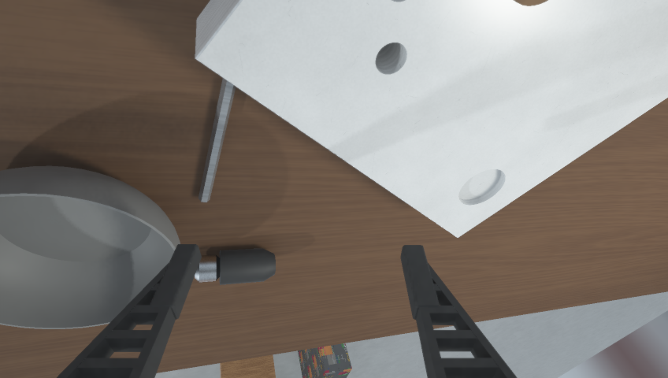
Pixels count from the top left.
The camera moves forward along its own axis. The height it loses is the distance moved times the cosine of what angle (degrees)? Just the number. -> 47
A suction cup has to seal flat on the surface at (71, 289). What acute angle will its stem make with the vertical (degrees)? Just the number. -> 58
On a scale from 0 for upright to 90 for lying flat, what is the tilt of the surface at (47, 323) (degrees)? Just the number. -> 2
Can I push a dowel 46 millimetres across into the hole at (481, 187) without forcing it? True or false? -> false
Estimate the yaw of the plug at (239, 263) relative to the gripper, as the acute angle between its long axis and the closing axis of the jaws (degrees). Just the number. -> 13
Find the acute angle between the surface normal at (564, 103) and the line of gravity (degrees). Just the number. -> 0
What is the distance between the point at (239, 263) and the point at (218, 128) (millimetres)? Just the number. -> 90
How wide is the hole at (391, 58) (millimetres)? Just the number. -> 11
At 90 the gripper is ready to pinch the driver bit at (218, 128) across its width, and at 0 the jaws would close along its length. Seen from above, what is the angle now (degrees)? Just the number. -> 69
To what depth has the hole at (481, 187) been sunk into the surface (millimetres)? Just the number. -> 4
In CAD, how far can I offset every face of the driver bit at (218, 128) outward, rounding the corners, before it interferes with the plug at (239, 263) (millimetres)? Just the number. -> 42
